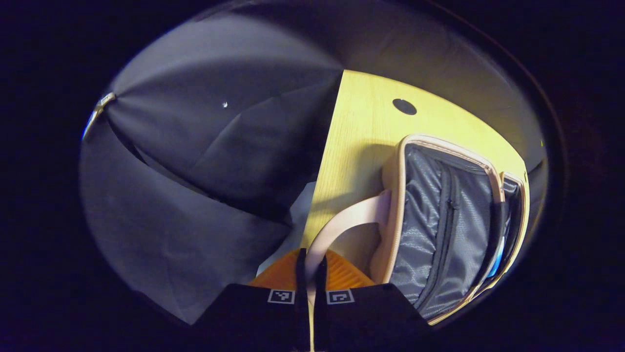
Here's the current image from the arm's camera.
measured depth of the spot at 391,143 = 233 millimeters
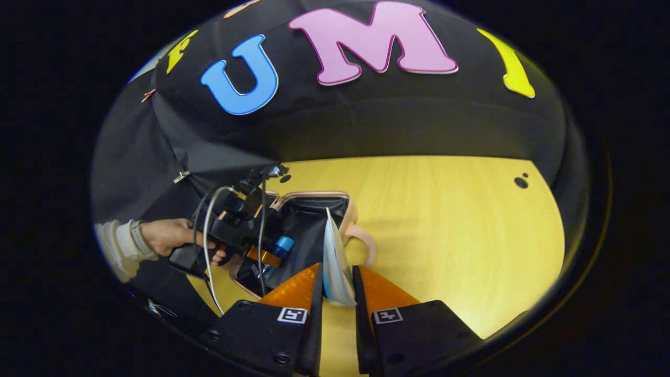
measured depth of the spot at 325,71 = 308 millimeters
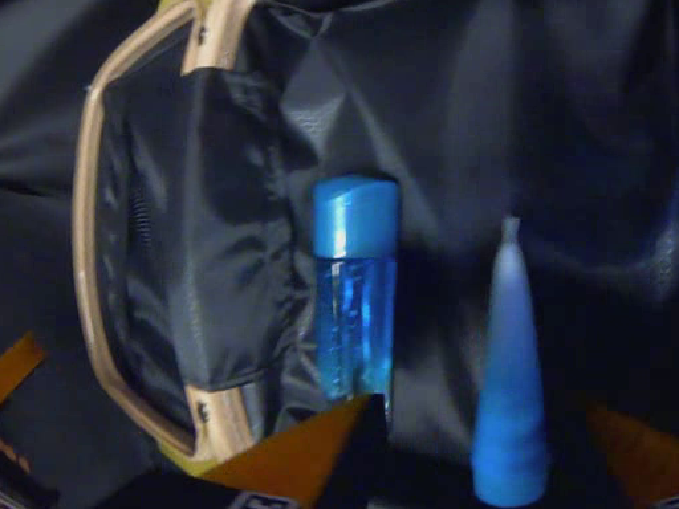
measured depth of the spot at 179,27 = 224 millimeters
